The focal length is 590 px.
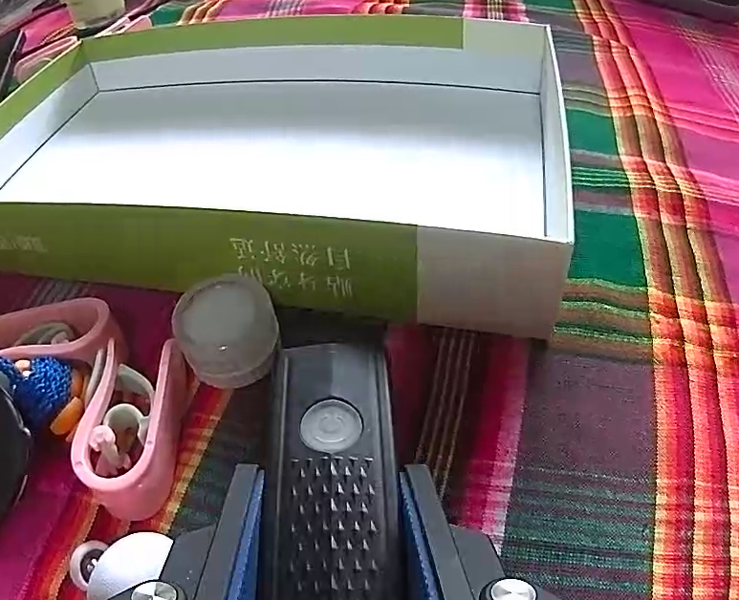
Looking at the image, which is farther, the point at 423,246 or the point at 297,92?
the point at 297,92

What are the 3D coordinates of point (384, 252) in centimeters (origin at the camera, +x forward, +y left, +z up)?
(14.6, -0.4, 1.2)

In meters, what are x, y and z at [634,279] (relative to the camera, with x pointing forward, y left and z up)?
(0.171, -0.083, 0.007)

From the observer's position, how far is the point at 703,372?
14.5 cm

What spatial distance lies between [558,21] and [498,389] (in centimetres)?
27.4

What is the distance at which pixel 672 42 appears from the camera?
1.015 feet

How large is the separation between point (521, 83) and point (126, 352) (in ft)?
0.653

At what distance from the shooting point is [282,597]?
9.3 cm

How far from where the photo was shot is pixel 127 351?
0.164 m

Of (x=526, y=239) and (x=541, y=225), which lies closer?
(x=526, y=239)

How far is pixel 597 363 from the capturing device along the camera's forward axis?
0.151 metres

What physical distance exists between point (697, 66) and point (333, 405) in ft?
0.996

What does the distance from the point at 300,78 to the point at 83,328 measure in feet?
0.548

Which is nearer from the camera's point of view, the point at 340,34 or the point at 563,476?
the point at 563,476

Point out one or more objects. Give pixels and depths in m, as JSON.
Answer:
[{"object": "green box", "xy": [176, 260], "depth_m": 0.166}, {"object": "black remote", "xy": [329, 460], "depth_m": 0.111}]

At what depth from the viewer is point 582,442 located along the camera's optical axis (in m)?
0.135

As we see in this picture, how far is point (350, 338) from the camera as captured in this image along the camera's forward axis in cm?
13.4

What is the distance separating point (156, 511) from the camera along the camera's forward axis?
0.418 ft
